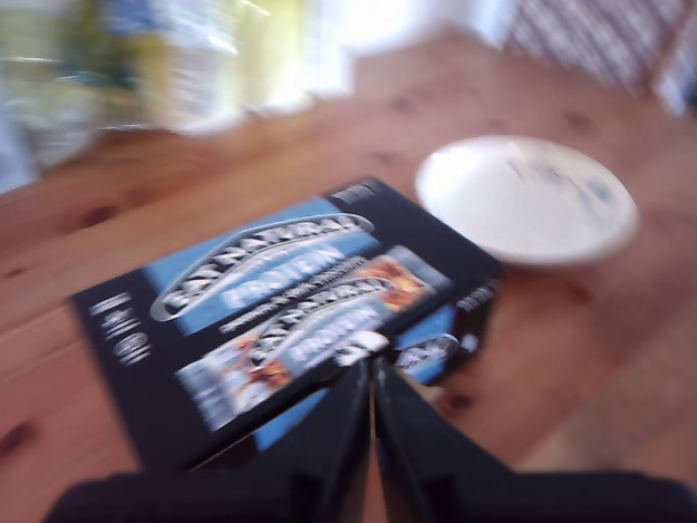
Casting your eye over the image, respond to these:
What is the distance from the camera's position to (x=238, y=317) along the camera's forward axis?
11.03 inches

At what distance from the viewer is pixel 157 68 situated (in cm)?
58.1

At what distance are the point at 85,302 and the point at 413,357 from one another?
19.2 centimetres

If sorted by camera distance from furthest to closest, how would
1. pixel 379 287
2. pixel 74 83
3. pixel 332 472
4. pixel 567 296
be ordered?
pixel 74 83, pixel 567 296, pixel 379 287, pixel 332 472

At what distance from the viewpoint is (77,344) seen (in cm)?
38.6

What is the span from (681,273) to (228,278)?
0.39 m

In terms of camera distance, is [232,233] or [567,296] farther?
[567,296]

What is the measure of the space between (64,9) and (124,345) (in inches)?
16.74

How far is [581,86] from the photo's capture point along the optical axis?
2.402 ft

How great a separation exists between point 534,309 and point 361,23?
62.3 centimetres

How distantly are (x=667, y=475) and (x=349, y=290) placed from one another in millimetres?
225

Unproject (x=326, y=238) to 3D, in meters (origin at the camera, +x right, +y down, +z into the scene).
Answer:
(-0.015, -0.015, 0.332)

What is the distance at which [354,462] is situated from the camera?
101 mm

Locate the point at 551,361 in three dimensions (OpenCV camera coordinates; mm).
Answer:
(149, 74, 370)

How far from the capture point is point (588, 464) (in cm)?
31.1

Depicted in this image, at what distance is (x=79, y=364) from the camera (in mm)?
372

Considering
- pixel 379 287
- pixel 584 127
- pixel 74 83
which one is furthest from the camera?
pixel 584 127

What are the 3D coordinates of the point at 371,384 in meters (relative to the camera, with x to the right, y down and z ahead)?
(0.005, 0.028, 0.116)

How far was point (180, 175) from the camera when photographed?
556mm

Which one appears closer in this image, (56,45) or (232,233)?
(232,233)

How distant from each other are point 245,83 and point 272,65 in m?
0.04

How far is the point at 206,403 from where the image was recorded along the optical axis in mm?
240

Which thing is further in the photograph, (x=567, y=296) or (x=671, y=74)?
(x=671, y=74)
